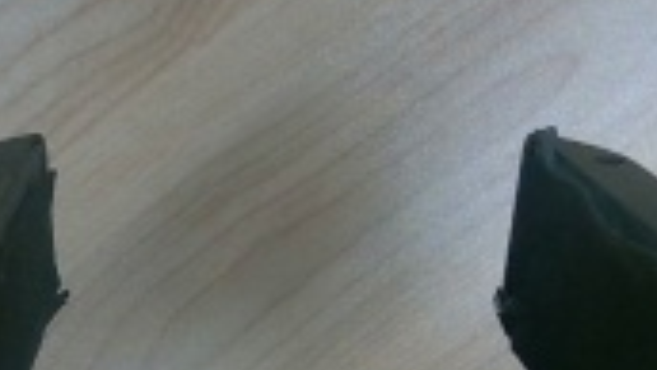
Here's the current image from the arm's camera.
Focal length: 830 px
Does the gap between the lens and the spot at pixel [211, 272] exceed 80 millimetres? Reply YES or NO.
YES
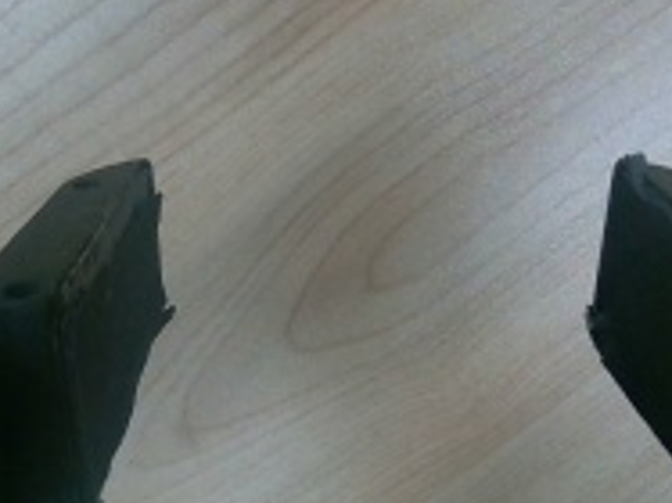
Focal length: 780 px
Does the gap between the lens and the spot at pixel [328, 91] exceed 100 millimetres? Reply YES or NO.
YES
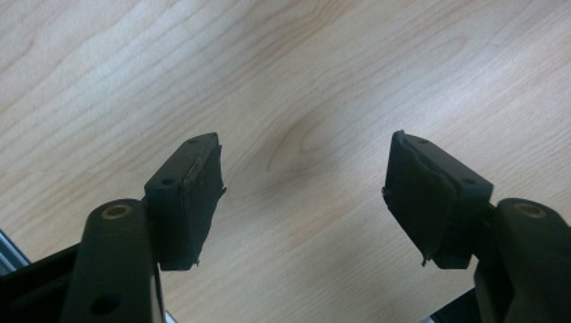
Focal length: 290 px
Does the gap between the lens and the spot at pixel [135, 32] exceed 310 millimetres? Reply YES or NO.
NO
